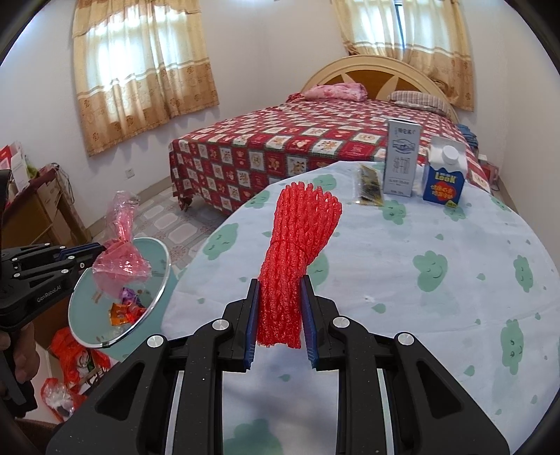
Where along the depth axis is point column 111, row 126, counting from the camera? 1348 millimeters.
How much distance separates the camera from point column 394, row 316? 171 millimeters.
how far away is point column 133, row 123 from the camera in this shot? 1501 millimeters.
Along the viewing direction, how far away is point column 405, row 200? 310 millimeters.
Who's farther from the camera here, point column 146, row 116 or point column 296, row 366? Point column 146, row 116.
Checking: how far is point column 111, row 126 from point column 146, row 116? 365 millimeters.
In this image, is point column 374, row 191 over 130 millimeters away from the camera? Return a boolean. True
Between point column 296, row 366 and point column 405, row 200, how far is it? 299 millimeters.
